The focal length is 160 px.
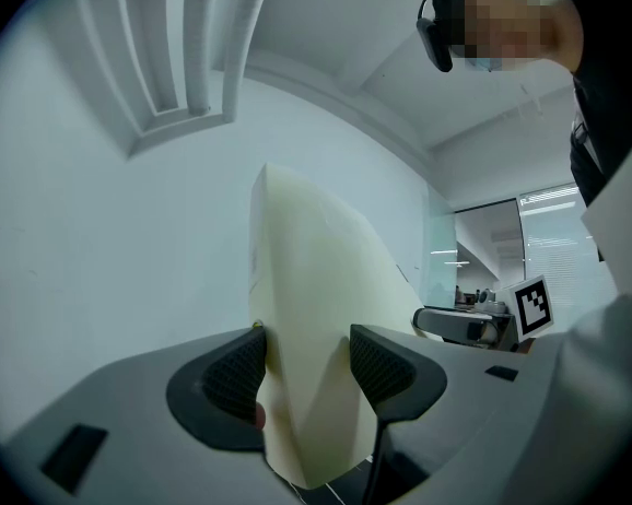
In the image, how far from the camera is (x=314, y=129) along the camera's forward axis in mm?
1169

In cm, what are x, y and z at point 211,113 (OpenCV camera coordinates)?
(-72.1, -97.4, 81.5)

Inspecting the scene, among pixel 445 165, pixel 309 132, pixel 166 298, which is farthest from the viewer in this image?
pixel 445 165

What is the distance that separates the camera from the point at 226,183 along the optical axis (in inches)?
33.55

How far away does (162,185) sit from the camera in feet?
2.236

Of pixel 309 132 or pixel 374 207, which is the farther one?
pixel 374 207

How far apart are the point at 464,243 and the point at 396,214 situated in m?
2.677

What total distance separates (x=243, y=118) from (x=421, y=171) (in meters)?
2.490

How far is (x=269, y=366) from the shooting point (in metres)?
0.091

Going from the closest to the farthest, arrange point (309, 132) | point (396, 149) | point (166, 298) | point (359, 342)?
point (359, 342), point (166, 298), point (309, 132), point (396, 149)

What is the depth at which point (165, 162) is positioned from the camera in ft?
2.259

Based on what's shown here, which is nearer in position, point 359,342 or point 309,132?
point 359,342

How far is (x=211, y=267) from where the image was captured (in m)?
0.780

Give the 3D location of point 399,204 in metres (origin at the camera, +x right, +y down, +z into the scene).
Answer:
(0.841, -0.474, 1.531)

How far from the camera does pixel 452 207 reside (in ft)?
6.831

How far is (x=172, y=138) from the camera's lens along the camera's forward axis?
2.304 feet

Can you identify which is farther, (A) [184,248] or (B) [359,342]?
(A) [184,248]

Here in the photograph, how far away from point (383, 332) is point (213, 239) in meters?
0.931

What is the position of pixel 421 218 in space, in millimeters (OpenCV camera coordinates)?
(1213, -390, 1704)

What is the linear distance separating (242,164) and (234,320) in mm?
926

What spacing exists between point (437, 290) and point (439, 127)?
251.0 centimetres

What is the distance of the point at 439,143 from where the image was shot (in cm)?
221.1

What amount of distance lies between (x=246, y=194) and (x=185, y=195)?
1.162 feet
